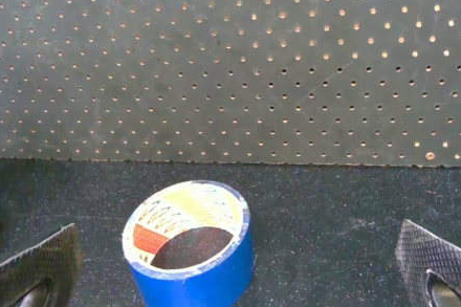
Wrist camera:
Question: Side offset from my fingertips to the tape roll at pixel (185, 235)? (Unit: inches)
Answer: 1.9 left

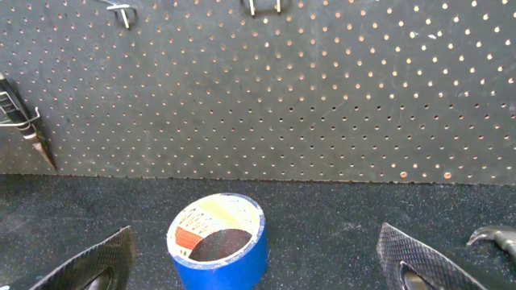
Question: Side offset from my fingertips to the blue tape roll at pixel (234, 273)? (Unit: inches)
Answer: 0.8 left

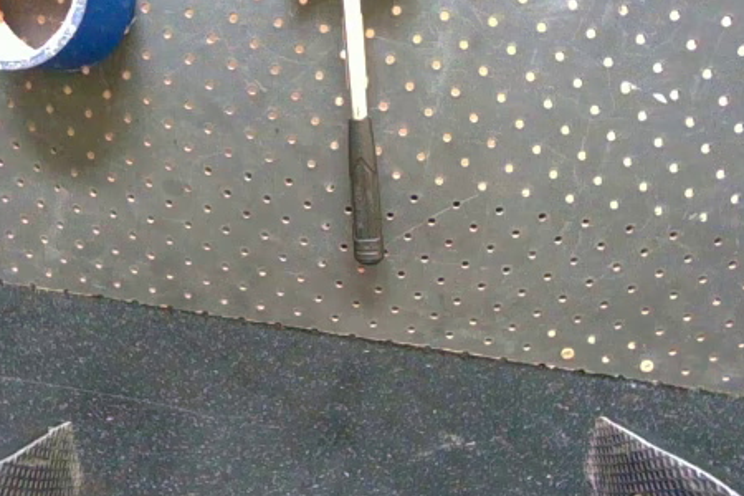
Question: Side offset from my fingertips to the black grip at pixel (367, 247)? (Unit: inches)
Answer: 0.6 right

